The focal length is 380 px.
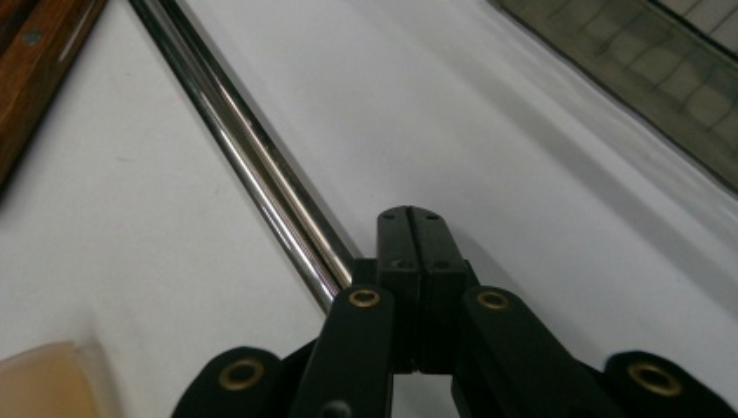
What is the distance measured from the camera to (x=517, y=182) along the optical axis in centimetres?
11.7

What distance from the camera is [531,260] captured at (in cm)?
11.0

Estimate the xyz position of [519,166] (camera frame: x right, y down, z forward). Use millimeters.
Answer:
(48, -14, 118)

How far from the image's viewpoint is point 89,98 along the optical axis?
0.13 meters

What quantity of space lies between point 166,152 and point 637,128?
153mm

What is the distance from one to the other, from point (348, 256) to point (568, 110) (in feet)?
0.29

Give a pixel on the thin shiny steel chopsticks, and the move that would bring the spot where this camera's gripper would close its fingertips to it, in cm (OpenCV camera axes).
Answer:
(235, 141), offset (-5.1, -3.0, 0.8)

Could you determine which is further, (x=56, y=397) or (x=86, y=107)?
(x=86, y=107)

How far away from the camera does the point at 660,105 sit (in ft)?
0.38

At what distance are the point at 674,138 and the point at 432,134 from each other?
0.243 feet

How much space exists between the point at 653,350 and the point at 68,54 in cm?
20.4

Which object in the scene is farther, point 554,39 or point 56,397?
point 554,39

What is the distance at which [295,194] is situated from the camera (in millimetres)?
115

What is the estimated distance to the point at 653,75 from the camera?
0.12m

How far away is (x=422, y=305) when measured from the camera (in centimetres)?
7.5

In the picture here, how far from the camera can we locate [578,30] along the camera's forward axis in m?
0.12

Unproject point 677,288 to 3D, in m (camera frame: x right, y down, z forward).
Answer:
(0.089, 0.022, 0.107)
